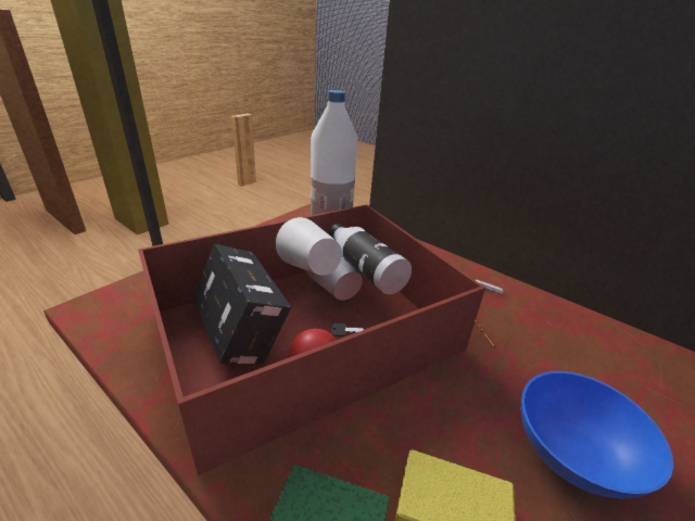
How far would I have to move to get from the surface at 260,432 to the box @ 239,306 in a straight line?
It's about 152 mm.
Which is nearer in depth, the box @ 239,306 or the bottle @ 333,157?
That would be the box.
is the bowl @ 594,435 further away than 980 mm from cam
No.
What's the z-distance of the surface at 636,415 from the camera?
About 452 mm from the camera.
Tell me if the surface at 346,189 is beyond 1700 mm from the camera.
No.
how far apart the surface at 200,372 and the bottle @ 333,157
I'd say 422 mm.
